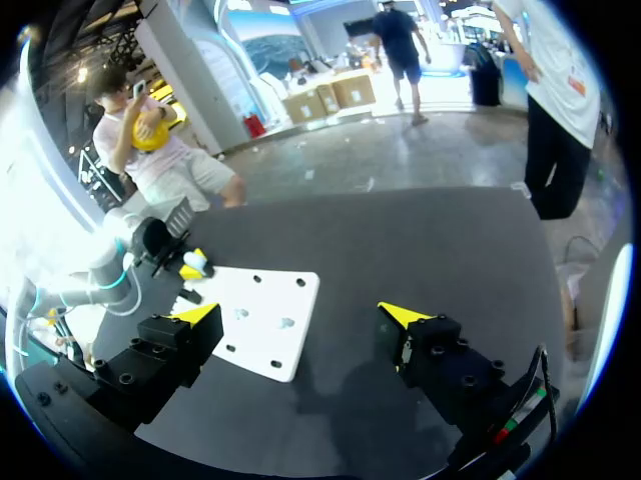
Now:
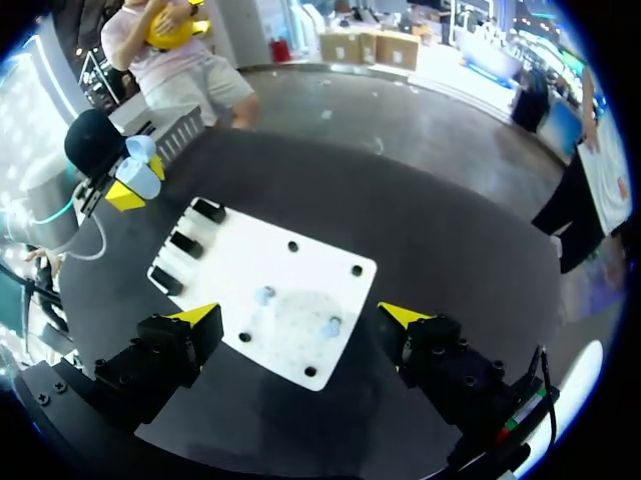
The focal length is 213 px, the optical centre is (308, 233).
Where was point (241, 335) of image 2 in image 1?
[228, 346]
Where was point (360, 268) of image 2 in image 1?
[302, 279]
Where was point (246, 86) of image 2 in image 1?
[227, 170]
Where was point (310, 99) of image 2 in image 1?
[292, 164]
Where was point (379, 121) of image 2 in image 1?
[356, 164]
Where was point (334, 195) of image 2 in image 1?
[284, 236]
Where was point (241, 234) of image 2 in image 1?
[225, 280]
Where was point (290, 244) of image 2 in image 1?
[255, 278]
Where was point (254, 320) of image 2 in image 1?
[237, 334]
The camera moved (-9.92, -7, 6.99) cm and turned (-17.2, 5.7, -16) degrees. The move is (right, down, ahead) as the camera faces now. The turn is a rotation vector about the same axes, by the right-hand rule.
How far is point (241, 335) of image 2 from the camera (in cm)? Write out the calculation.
In image 1: (228, 346)
Lens distortion: too large to triangulate
Depth by eye ≈ 20.7 cm
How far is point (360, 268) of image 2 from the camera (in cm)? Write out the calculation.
In image 1: (302, 279)
Lens distortion: small
Without the rotation = (302, 279) rotated by (17.2, -5.7, 16) degrees = (278, 209)
Parallax in x = 278 − 360 = -82 px
Pixels from centre = 278 − 308 = -30 px
Depth = (focal length × move right − pixels from centre × move ahead) ÷ parallax = (213 × (-9.92) − (-30) × 6.99) ÷ (-82) = (-2112.96 − (-209.7)) ÷ (-82) = -1903.26 ÷ (-82) = 23.2 cm
